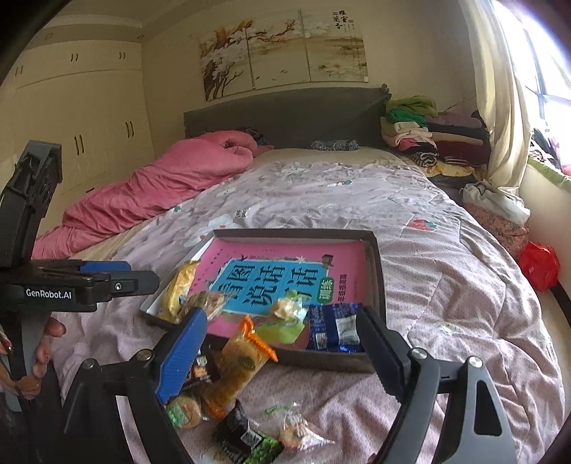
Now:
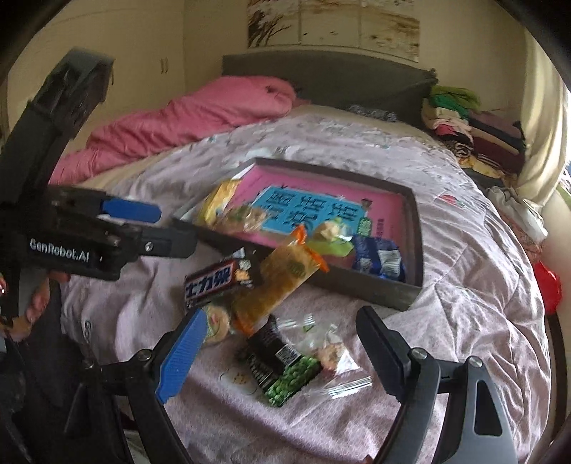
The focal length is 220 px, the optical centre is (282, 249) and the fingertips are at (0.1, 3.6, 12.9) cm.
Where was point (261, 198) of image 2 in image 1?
[222, 275]
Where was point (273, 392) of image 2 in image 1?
out of view
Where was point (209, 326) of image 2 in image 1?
[184, 414]
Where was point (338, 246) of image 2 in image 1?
[289, 329]
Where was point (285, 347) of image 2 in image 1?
[247, 432]
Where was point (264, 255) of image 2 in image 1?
[220, 348]
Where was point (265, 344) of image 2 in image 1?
[231, 429]
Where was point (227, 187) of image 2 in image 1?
[186, 272]
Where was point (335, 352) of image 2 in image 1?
[295, 432]
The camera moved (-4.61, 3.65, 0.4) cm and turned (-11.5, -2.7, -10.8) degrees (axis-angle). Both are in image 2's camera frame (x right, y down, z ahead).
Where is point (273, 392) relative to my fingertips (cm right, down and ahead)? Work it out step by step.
Same point in image 1: out of view, so can't triangulate
Depth by eye ~ 13.7 cm
Right of the camera ~ -0.7 cm
Down from the camera ~ 10.5 cm
Offset = (right, down, depth) - fingertips = (-0.7, 10.5, 13.7) - (0.1, 3.6, 12.9) = (-0.8, 6.9, 0.8) cm
Between the fingers? no
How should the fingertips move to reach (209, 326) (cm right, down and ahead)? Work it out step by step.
Same point in image 1: (184, 414)
Lens distortion: too large to triangulate
Depth by eye ~ 17.1 cm
Right of the camera ~ -6.2 cm
Down from the camera ~ 6.5 cm
Offset = (right, down, depth) - fingertips = (-6.2, 6.5, 17.1) - (0.1, 3.6, 12.9) = (-6.3, 2.9, 4.2) cm
Between the fingers? no
